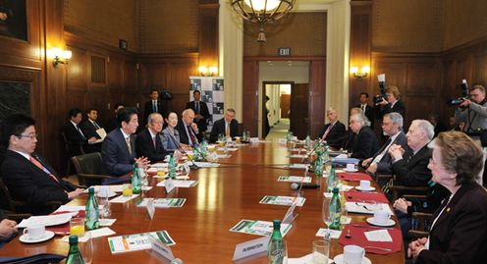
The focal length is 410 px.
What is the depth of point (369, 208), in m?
2.707
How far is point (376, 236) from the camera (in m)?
2.174
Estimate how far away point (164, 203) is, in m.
2.842
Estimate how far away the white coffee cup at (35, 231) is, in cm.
209.8
